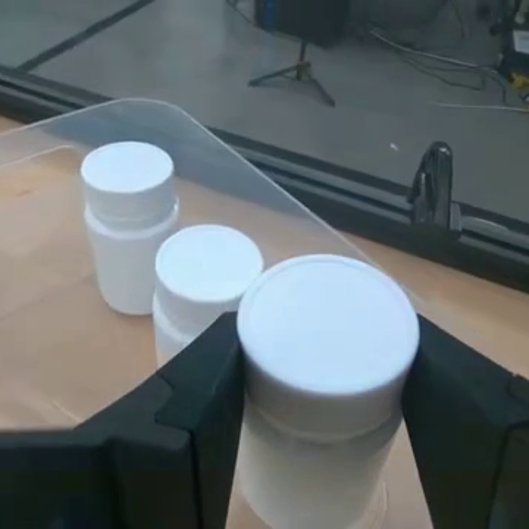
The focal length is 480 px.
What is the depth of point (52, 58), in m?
2.211
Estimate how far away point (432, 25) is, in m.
2.739
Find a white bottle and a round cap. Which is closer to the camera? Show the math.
White bottle: pixel (128, 169), depth ≈ 18.5 cm
Round cap: pixel (326, 316), depth ≈ 9.3 cm
Compare the depths: 9.3 < 18.5
Closer to the camera: round cap
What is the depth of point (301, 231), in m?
0.288
